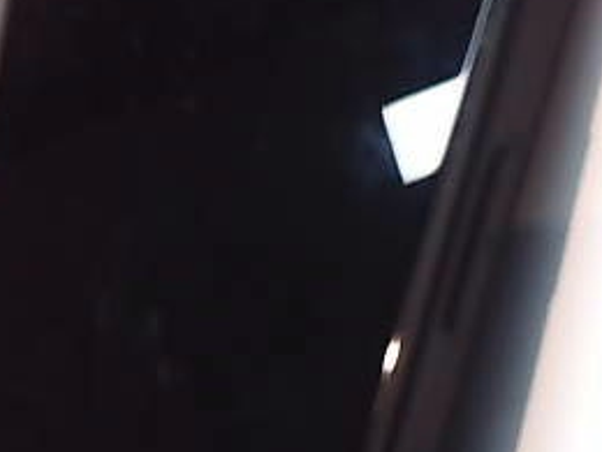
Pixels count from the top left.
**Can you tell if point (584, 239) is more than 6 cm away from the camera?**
Yes.

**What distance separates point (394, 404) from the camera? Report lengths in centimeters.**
8.6

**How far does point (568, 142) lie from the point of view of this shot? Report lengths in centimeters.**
8.3

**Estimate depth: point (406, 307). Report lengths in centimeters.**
8.5

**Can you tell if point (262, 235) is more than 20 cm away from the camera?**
No.

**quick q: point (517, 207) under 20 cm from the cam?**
Yes.

